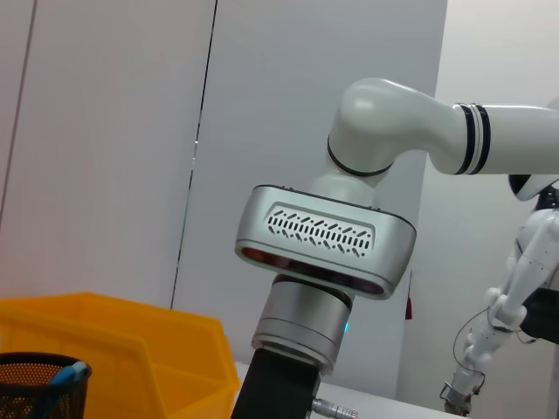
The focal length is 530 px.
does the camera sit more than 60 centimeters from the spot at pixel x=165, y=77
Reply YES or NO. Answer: YES
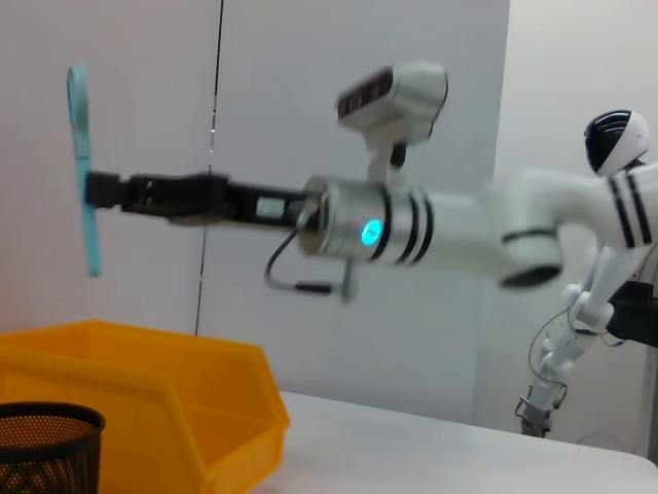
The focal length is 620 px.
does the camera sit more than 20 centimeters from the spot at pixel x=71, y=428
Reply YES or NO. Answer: YES
